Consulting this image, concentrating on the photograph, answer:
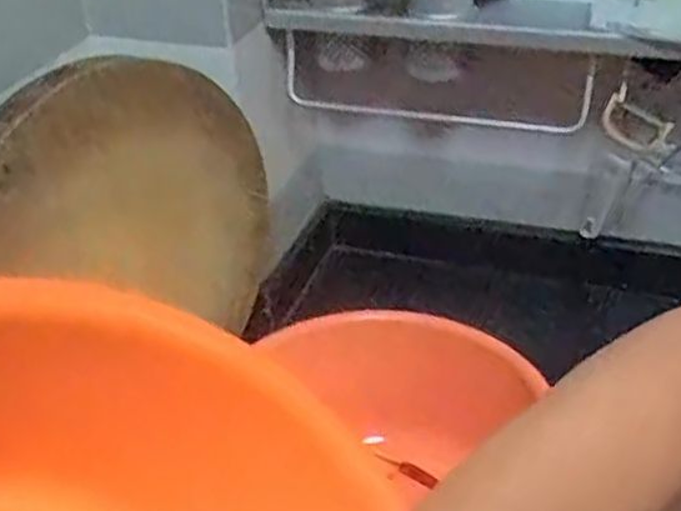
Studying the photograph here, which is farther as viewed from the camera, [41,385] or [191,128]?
[191,128]

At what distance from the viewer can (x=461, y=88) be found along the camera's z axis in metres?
0.920

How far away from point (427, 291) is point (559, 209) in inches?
7.65

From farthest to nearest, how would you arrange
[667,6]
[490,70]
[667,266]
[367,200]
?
[367,200]
[667,266]
[490,70]
[667,6]

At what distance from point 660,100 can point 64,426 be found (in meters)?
0.667

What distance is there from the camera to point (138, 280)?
799 millimetres

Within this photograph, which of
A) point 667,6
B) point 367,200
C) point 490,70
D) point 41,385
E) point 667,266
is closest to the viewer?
point 41,385

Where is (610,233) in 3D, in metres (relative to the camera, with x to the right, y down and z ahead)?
(0.331, -0.028, 1.091)

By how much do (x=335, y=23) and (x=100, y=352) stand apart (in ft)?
1.839

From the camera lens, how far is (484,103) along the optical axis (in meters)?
0.928

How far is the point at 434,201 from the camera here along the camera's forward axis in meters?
1.145

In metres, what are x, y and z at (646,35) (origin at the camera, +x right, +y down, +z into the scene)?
(0.279, -0.201, 0.811)

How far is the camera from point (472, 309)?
1.145 metres

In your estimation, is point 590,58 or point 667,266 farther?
point 667,266

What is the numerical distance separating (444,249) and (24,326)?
756 mm

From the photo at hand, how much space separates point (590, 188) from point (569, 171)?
0.035m

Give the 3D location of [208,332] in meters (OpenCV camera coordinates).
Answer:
(-0.065, 0.038, 0.434)

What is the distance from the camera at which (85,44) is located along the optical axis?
888 millimetres

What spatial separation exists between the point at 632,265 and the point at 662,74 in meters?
0.291

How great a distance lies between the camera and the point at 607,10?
79.6 cm

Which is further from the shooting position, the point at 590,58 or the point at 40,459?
the point at 590,58

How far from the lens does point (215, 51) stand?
87.7cm

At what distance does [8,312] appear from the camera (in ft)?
1.284
